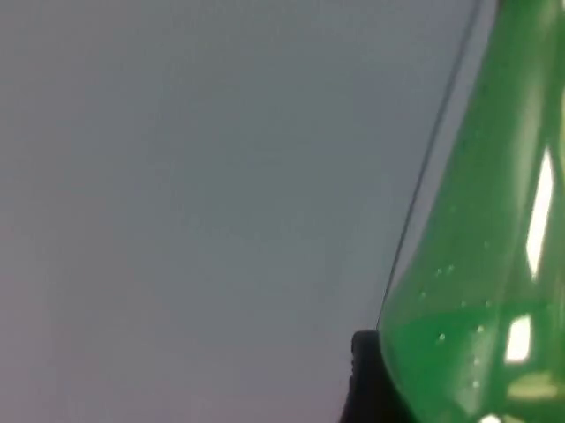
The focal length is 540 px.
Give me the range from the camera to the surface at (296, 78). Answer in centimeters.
32.7 centimetres
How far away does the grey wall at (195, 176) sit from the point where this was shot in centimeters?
34.4 centimetres
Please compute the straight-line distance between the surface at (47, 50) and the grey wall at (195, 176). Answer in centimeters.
11.5 centimetres
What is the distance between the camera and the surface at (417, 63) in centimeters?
32.1 centimetres
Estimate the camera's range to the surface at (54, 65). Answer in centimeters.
33.2 centimetres
